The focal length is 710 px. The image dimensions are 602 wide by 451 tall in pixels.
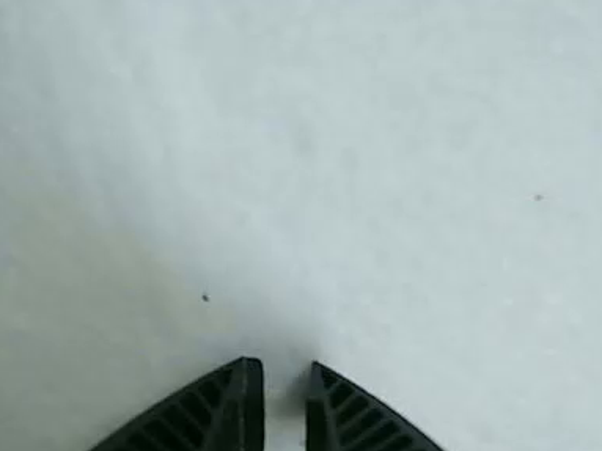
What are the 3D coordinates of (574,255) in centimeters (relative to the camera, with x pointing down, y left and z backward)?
(0.5, -4.8, -12.6)

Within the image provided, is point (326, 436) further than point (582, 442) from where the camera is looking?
No

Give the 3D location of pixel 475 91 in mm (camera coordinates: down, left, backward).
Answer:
(-22, -28, -118)

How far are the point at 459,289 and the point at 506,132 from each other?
2.8cm

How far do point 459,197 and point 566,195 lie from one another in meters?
0.019

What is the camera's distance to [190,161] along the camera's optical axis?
11.6 cm

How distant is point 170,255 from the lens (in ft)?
0.389

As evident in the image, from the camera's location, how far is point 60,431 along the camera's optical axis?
0.123 meters

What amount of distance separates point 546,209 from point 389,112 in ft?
0.107

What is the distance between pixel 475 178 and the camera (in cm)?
12.1

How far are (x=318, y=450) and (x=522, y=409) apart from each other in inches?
1.68

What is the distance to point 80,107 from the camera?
4.43 inches

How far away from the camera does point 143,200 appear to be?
0.382 feet

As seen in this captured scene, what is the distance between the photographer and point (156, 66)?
0.112m

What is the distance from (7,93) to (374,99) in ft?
0.188

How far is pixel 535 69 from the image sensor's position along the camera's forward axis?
118 mm

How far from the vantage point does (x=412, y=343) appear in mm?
127

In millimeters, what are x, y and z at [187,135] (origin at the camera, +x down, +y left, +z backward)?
(-14, 18, -115)
